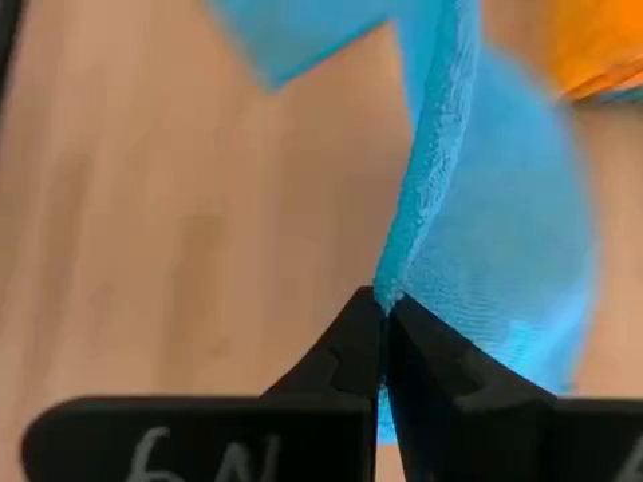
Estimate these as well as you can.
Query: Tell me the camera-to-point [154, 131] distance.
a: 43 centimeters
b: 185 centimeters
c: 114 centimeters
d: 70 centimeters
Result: a
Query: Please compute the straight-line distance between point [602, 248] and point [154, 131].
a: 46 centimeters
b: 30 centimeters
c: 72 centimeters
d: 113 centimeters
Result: a
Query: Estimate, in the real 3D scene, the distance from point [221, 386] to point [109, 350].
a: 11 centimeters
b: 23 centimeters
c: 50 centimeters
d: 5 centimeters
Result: a
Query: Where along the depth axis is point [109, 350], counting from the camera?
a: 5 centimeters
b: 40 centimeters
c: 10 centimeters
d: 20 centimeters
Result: b
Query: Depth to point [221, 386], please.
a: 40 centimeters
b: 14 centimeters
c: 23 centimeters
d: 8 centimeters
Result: a
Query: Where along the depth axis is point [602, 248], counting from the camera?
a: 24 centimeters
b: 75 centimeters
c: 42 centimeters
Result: c
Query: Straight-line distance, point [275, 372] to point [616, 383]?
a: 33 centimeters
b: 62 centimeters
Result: a
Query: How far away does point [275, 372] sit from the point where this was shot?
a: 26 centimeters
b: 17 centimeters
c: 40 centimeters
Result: c
